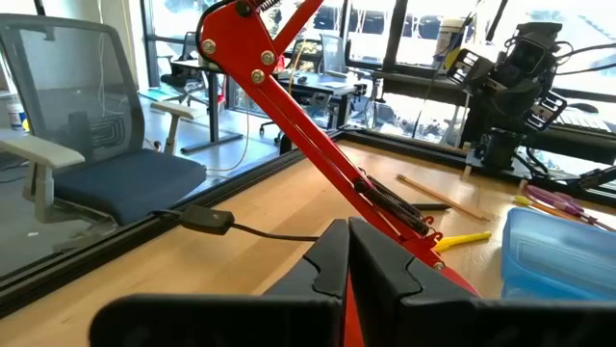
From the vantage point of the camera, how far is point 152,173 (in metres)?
1.209

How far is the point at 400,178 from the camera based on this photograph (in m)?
0.607

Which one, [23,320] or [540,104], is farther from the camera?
[540,104]

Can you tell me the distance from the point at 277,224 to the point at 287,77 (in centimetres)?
185.3

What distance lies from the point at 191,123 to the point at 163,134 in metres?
0.579

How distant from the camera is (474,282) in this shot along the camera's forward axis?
351 mm

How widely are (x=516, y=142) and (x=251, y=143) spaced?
8.470 ft

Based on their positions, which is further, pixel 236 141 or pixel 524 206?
pixel 236 141

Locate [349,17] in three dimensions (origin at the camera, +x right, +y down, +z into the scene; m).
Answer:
(0.404, -1.648, 3.217)

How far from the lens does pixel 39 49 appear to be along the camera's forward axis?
103.7cm

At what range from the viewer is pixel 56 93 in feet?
3.548

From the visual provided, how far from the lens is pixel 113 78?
129.6 cm

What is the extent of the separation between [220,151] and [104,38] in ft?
4.907

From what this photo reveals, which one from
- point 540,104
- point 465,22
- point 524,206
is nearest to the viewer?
point 540,104

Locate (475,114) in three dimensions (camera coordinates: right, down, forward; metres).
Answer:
(0.504, -0.192, 0.947)

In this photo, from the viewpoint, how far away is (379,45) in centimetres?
319.0

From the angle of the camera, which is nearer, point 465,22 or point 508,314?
point 508,314

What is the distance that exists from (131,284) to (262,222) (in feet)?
0.549

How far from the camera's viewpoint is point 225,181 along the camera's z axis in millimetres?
480

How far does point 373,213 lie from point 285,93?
115 mm

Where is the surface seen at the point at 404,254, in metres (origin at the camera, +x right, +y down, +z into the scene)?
(0.023, 0.019, 0.075)

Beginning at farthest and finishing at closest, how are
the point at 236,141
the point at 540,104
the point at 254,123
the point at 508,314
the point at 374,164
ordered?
the point at 254,123 → the point at 236,141 → the point at 374,164 → the point at 540,104 → the point at 508,314

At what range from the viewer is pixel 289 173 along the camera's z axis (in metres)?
0.571
